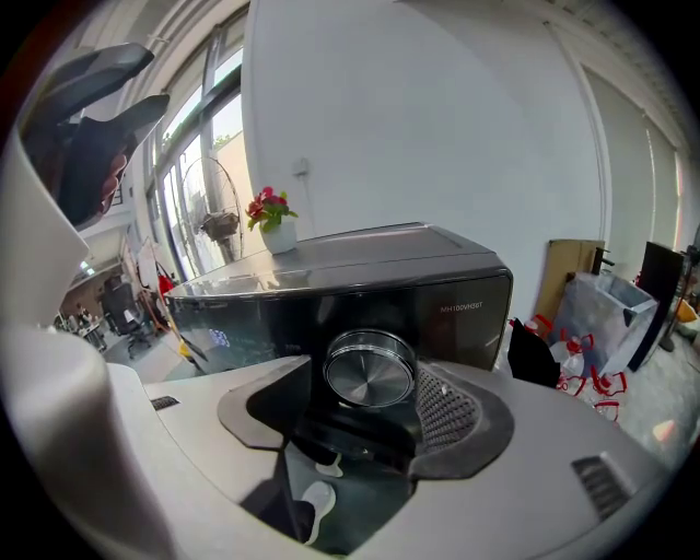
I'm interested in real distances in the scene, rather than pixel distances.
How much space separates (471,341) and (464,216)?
2.719 feet

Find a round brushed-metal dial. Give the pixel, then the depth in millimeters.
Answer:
[370, 373], 92 millimeters

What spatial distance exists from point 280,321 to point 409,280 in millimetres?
90

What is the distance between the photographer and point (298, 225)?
916 millimetres

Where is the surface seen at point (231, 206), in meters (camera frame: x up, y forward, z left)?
(0.702, 1.303, 1.238)

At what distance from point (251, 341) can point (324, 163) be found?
36.05 inches

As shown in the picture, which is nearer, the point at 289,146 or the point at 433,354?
the point at 433,354

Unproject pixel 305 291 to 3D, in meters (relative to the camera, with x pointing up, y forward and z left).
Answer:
(-0.010, 0.115, 0.038)

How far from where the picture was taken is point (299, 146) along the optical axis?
73.5cm

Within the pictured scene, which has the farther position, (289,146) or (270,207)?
(289,146)

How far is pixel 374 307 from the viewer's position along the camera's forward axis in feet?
0.33

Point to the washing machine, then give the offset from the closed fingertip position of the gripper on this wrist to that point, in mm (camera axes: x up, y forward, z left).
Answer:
(459, 288), offset (47, -17, -68)

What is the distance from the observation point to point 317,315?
116mm

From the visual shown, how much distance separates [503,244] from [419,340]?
0.97 meters

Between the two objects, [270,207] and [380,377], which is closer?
[380,377]

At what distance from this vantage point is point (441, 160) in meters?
0.63

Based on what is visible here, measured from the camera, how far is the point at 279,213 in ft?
1.07

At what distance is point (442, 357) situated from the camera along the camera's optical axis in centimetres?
11.8

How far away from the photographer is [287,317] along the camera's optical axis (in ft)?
0.35
